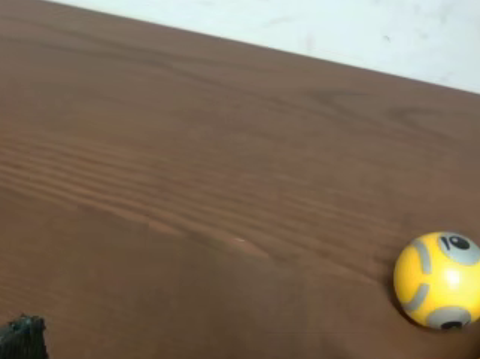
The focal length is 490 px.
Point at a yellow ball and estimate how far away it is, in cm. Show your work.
Pixel: (441, 268)
Edges: (444, 233), (444, 328)
Size in pixels = 328 - 233 = 95 px
True size ≈ 5.5 cm
Depth = focal length * true size / size in pixels = 490 * 5.5 / 95 = 28.4 cm
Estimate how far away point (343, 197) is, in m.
0.398
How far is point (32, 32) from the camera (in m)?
0.570
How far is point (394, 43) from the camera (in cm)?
59.2
